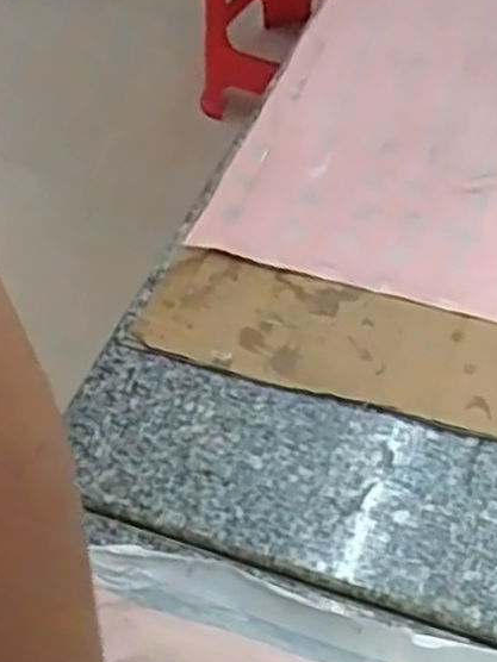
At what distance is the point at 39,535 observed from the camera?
31.9cm

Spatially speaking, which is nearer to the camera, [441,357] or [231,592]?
[231,592]

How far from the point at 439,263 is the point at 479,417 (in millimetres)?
135

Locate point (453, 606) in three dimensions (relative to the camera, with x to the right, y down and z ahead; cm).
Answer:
(12.4, 16.7, 51.3)

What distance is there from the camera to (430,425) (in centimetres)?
59.3

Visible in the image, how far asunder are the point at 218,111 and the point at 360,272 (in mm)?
1467

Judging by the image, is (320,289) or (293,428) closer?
(293,428)

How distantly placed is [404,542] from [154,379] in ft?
0.704

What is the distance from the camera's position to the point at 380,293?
0.665 metres

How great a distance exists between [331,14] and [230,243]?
30.7 cm

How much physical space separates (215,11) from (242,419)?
1.562 meters

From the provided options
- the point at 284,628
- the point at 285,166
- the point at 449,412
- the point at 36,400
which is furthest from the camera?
the point at 285,166

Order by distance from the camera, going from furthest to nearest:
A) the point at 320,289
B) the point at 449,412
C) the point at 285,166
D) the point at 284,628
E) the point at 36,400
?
1. the point at 285,166
2. the point at 320,289
3. the point at 449,412
4. the point at 284,628
5. the point at 36,400

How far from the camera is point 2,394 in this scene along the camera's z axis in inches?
12.00

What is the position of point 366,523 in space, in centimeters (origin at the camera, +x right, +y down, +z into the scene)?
(7.5, 12.3, 55.1)

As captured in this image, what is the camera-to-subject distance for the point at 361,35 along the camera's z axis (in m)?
0.858

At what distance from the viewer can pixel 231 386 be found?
2.064ft

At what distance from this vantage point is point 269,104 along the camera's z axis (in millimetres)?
817

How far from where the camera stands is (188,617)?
52.7 centimetres

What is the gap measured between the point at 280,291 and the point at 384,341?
92 mm

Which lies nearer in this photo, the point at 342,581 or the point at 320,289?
the point at 342,581

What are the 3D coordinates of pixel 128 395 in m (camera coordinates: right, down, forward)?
(-0.084, 0.047, 0.631)

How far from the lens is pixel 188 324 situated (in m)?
0.658
